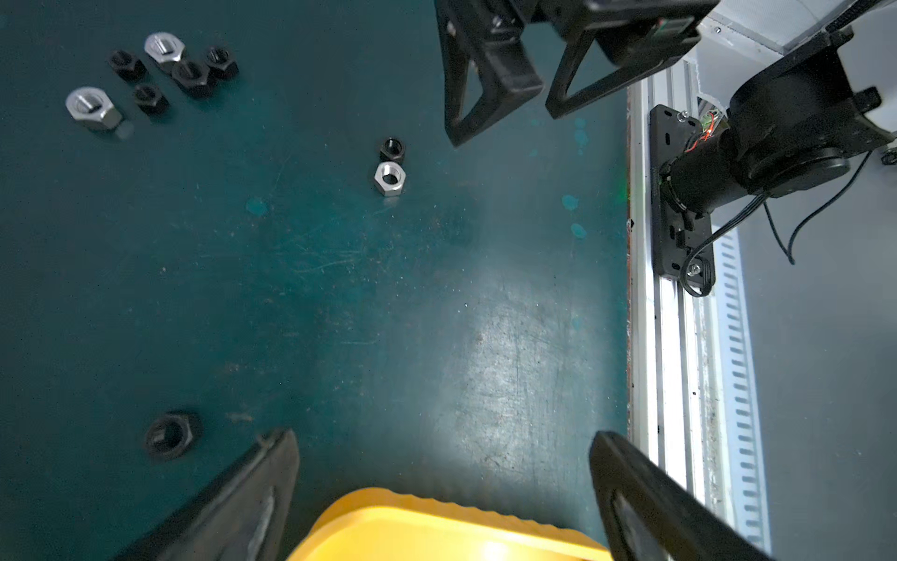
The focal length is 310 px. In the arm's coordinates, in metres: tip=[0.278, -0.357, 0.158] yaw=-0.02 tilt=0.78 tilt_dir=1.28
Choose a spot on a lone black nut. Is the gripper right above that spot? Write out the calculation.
Lone black nut: pixel (171, 435)
Going straight down, the gripper lands at: (394, 401)
Gap right in the picture ~ -0.135 m
Gap up in the picture ~ -0.015 m
Picture right, in the arm's axes = (cos(yaw), sin(yaw)) = (cos(-0.02), sin(-0.02)) = (1.000, -0.020)
Picture up, in the arm's axes = (-sin(yaw), cos(yaw)) = (0.020, 1.000)
Move = gap right * picture right + gap up * picture up = -0.135 * (1.000, -0.020) + (-0.015) * (0.020, 1.000) = (-0.135, -0.012) m
Goal = tip + move = (0.278, -0.357) + (-0.135, -0.012) = (0.143, -0.369) m
Length of the move = sqrt((-0.135)**2 + (-0.012)**2) = 0.136 m
Lined up (within 0.02 m)? 0.136 >= 0.02, so no
